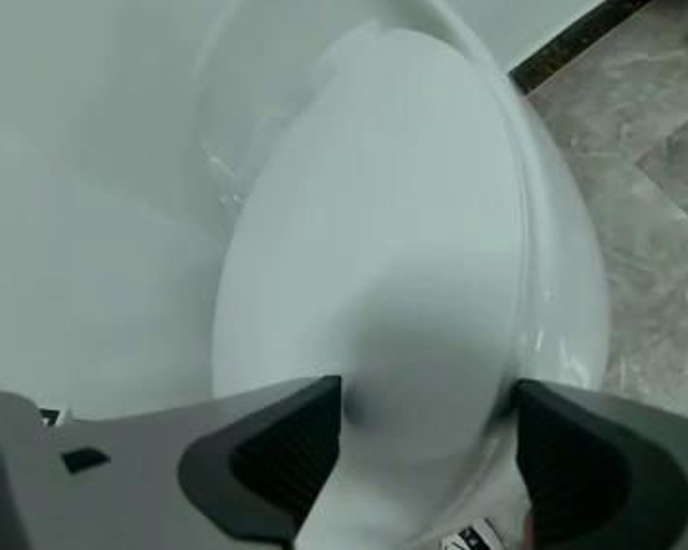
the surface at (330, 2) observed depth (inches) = 10
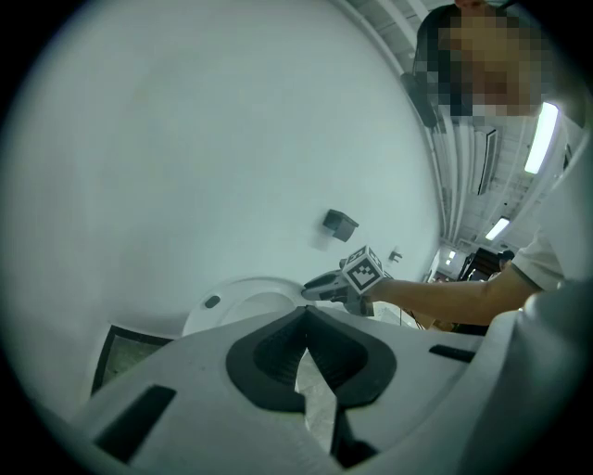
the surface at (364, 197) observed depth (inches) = 34
